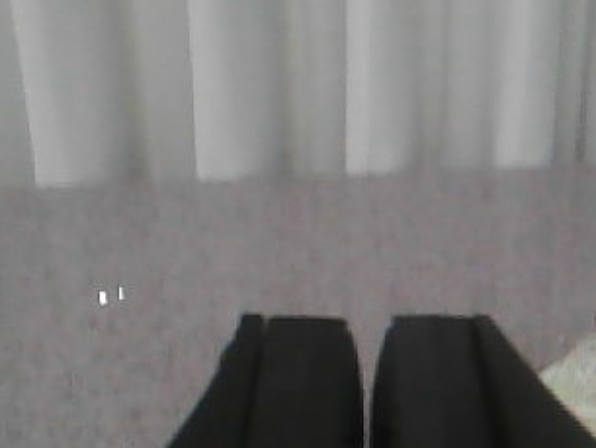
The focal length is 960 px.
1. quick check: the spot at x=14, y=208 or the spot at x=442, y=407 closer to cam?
the spot at x=442, y=407
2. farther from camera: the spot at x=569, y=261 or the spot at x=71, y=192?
the spot at x=71, y=192
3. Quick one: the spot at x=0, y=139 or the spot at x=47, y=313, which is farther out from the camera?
the spot at x=0, y=139
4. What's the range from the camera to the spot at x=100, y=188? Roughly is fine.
about 81 cm
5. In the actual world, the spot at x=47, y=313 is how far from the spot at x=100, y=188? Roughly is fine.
about 19 cm
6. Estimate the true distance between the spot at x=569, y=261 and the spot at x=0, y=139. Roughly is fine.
about 48 cm
